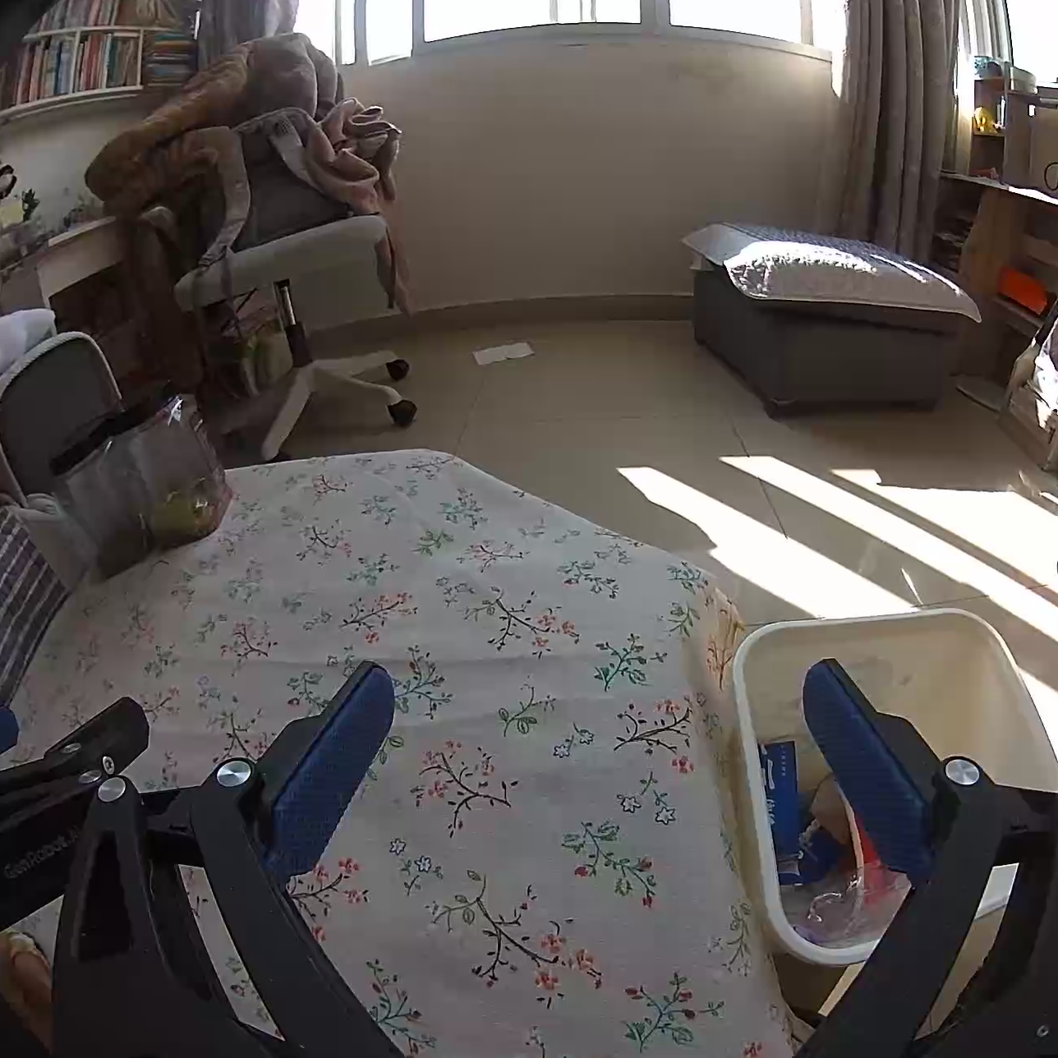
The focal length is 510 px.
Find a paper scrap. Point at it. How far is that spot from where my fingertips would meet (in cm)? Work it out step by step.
Where the fingertips would meet: pixel (605, 667), depth ≈ 12.9 cm
Paper scrap: pixel (508, 351), depth ≈ 141.5 cm
Ahead = object depth - fingertip depth = 141.5 - 12.9 = 128.6 cm
Right of the fingertips ≈ -27.6 cm
Down from the fingertips ≈ -55.3 cm
Distance = sqrt(ahead^2 + right^2 + down^2) = sqrt(128.6^2 + (-27.6)^2 + (-55.3)^2) = 142.7 cm
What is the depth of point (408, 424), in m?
1.10
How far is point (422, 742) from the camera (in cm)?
24.8
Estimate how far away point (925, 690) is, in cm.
34.3
